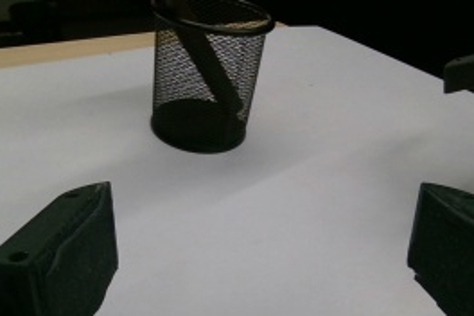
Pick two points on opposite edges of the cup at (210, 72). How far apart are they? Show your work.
Physical span ≈ 7.6 cm
Edges: (155, 71), (257, 74)
Span in the image = √((257 − 155)² + (74 − 71)²) = 102 px
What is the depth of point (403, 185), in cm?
33.0
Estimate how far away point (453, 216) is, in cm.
8.7
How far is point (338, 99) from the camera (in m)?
0.444
